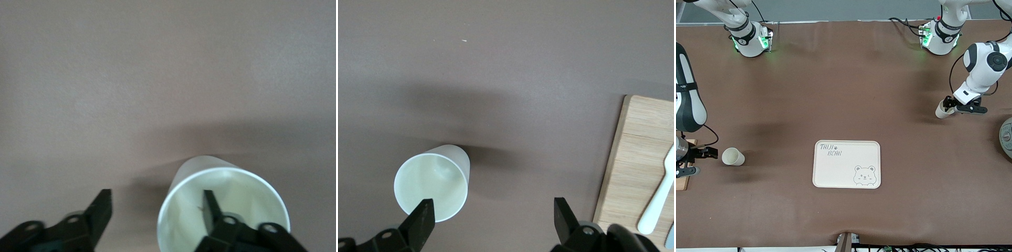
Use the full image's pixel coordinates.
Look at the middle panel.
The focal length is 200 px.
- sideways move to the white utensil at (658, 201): 224 mm to the right.
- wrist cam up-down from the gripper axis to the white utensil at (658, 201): 59 mm down.
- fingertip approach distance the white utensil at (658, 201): 110 mm.
